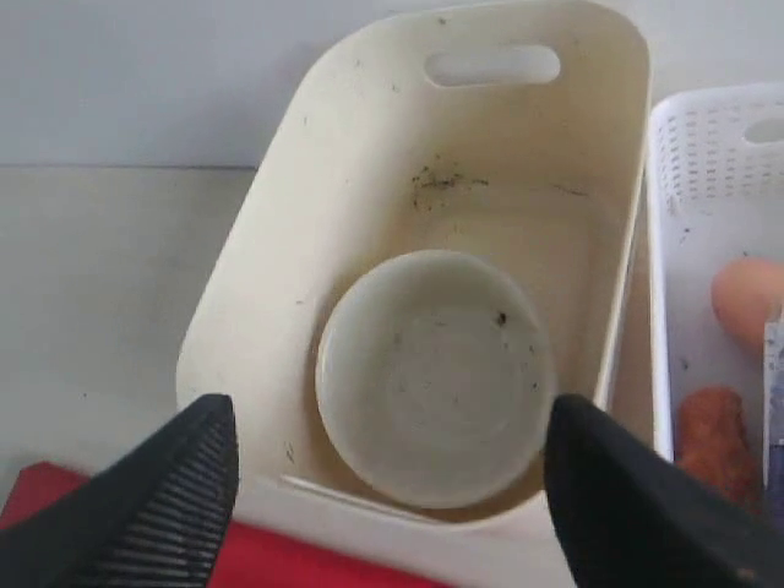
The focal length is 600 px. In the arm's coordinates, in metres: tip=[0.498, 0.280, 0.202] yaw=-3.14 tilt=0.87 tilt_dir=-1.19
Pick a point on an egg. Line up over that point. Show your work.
Egg: pixel (747, 290)
Spot straight below the gripper: (562, 511)
Offset right in the picture ≈ 0.101 m
Offset up in the picture ≈ 0.098 m
Picture right, in the arm's axes = (cos(yaw), sin(yaw)) = (cos(-3.14), sin(-3.14)) = (-1.000, -0.002)
Picture up, in the arm's axes = (-sin(yaw), cos(yaw)) = (0.002, -1.000)
Move = offset right × picture right + offset up × picture up = 0.101 × (-1.000, -0.002) + 0.098 × (0.002, -1.000) = (-0.101, -0.098) m
New position = tip + move = (0.498, 0.280) + (-0.101, -0.098) = (0.397, 0.182) m
Distance to move = √((-0.101)² + (-0.098)²) = 0.141 m
Lined up to begin with (within 0.02 m)? 0.141 ≥ 0.02, so no
